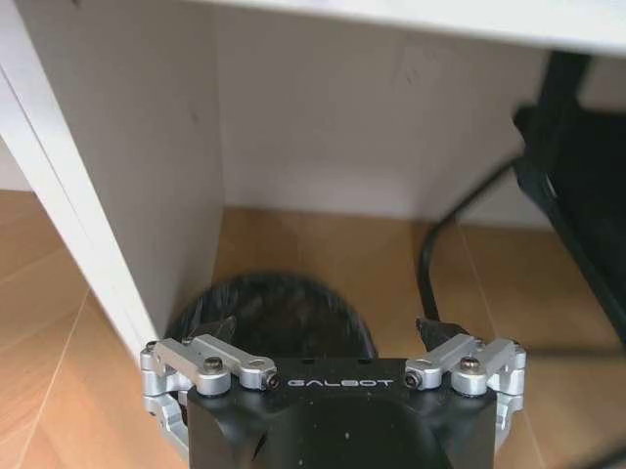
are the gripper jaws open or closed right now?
The gripper is open, with its two fingers spread wide apart.

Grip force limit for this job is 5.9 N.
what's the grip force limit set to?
5.9 N

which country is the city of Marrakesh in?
Morocco

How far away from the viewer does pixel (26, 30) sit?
About 6.5 inches

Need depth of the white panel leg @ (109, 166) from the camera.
About 10.0 inches

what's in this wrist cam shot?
A view under a white desk with a wood-look floor, a round black object by the side panel, a dark cable and some black equipment on the right.

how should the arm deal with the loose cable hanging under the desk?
Go around it, don't snag it

